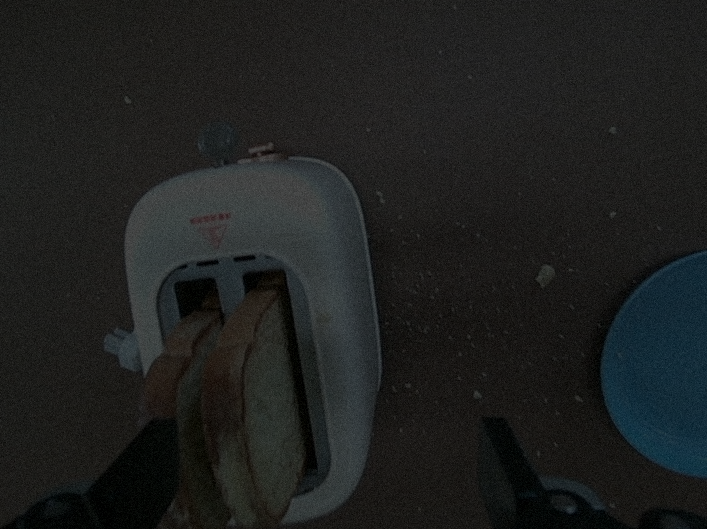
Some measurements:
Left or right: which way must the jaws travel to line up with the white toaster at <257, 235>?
Left
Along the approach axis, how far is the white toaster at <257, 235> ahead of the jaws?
12.9 centimeters
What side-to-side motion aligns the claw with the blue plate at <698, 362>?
Right 29.6 centimeters
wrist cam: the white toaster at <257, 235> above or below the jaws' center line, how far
Up 5.0 centimeters
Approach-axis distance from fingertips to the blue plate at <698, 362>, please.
26.8 centimeters
